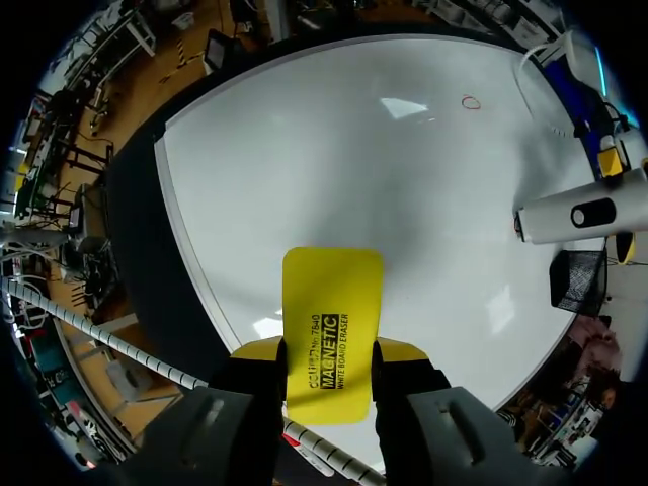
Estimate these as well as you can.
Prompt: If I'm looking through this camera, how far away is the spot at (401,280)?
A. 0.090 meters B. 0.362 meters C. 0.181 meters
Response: C. 0.181 meters

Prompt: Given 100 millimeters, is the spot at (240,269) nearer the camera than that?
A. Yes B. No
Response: B. No

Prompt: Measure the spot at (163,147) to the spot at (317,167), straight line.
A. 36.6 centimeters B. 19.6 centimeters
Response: B. 19.6 centimeters

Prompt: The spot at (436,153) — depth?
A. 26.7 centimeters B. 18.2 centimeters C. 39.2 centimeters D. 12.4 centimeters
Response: B. 18.2 centimeters

